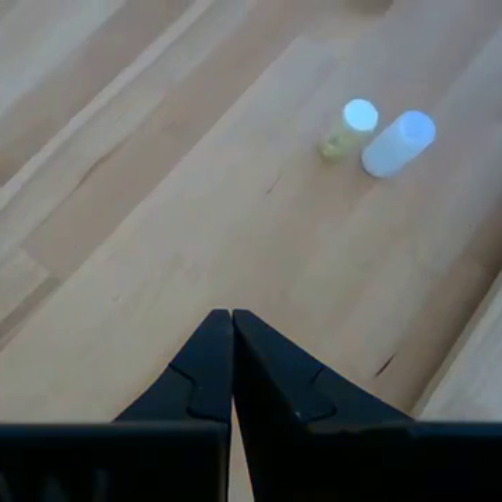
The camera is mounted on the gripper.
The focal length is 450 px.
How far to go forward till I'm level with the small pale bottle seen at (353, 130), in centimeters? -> about 26.0 cm
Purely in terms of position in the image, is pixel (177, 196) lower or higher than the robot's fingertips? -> higher
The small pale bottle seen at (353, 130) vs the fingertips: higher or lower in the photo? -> higher
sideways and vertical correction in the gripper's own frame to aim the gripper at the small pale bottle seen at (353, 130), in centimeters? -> right 11.7 cm / up 2.8 cm
